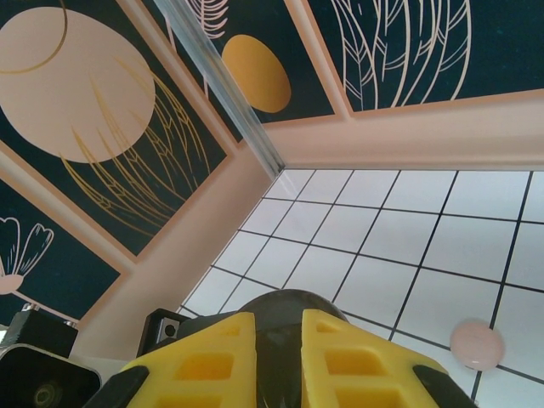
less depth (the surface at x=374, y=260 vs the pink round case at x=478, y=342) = the pink round case at x=478, y=342
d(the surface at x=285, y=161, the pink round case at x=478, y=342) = 24.4 inches
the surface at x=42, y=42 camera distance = 21.0 inches
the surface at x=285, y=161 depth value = 34.8 inches
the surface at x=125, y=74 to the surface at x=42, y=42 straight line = 5.2 inches
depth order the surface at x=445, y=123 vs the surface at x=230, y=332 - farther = the surface at x=445, y=123
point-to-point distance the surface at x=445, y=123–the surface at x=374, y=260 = 10.1 inches
